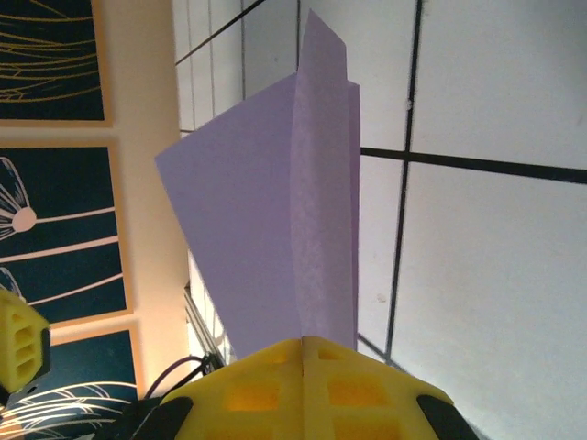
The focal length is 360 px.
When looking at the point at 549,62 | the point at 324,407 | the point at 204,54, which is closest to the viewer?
the point at 324,407

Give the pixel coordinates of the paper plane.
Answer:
(266, 230)

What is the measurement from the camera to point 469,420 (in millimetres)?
140

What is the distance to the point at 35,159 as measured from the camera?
0.569 metres

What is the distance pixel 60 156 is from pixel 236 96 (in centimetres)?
41.1

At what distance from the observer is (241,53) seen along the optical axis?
30.8 cm

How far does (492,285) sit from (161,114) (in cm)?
62.0

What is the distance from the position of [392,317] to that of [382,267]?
0.025 m

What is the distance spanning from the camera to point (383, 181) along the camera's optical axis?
0.168 metres

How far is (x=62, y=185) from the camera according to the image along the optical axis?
59.3cm

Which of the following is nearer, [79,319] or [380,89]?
[380,89]

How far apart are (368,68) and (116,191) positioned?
573 mm

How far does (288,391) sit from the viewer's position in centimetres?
6.5

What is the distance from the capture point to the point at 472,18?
0.392 feet

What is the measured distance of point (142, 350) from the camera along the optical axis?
723mm

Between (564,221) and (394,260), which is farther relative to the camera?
(394,260)

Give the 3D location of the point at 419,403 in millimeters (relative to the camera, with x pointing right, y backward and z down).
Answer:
(21, -60, 30)

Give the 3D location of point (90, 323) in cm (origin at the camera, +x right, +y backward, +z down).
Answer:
(-37.4, -66.2, 18.3)
